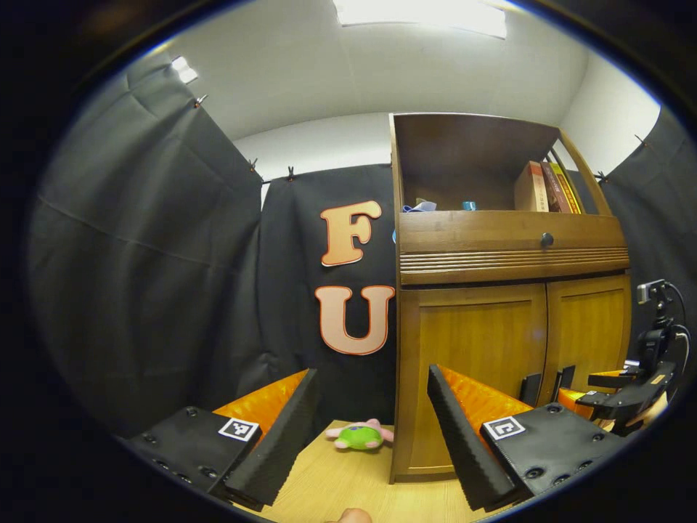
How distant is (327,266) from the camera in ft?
3.34

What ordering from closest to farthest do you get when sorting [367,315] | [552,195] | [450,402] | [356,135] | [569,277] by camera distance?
[450,402] → [569,277] → [552,195] → [367,315] → [356,135]

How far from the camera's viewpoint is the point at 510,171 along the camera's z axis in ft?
2.36

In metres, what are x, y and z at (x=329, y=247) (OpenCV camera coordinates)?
(-0.087, -0.072, 1.036)

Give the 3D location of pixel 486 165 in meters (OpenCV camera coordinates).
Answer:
(0.538, -0.440, 0.736)

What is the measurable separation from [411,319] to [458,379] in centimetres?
26.6

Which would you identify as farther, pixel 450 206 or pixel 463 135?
pixel 450 206

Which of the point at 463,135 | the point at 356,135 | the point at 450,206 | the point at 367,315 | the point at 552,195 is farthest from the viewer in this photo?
the point at 356,135

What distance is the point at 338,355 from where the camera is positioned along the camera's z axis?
92.3 centimetres

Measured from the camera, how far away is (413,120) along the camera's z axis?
0.61m

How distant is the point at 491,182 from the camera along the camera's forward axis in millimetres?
752

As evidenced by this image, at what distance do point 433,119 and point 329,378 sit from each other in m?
1.22

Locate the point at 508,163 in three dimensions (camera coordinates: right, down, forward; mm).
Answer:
(618, -447, 679)

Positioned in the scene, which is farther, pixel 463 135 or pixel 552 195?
pixel 463 135

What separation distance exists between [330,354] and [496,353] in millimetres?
754

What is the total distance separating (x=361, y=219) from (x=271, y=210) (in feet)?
1.57

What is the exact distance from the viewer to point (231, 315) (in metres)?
0.78

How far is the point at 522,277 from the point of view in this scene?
1.061 ft

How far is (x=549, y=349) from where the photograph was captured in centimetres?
27.7

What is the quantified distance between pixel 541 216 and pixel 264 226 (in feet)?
3.62

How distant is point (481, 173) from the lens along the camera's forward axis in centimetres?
78.4

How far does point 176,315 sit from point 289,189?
95.2 cm
